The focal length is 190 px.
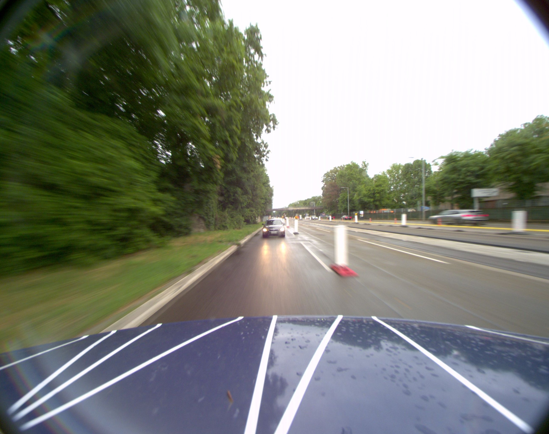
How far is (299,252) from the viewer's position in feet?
27.1

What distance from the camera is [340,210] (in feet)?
227

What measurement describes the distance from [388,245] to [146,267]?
9.88 meters

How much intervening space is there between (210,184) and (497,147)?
107 ft

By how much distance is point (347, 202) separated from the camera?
2677 inches

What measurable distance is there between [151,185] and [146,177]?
589 mm

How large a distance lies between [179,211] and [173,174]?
2.16 meters

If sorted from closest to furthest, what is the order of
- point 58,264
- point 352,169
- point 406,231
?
point 58,264
point 406,231
point 352,169

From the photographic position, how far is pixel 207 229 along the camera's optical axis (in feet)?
52.2

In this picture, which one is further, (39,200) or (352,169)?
(352,169)

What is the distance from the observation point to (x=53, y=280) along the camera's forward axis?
470cm

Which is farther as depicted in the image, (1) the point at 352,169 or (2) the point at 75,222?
(1) the point at 352,169

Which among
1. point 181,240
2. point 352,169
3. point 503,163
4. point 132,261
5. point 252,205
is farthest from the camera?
point 352,169

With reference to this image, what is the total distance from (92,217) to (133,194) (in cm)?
124

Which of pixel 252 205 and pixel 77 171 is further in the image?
pixel 252 205

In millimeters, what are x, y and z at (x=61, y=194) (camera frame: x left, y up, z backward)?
(5793, 658, -5225)

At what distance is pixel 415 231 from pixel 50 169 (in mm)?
17830

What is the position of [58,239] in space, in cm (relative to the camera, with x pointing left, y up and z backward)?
(555, -51, -494)

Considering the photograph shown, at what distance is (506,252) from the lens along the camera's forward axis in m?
6.71

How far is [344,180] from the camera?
6698 cm

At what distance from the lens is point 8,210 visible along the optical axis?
4.16m

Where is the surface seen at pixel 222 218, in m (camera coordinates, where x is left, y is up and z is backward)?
(5.35, 0.06, -19.23)

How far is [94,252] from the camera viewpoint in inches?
215
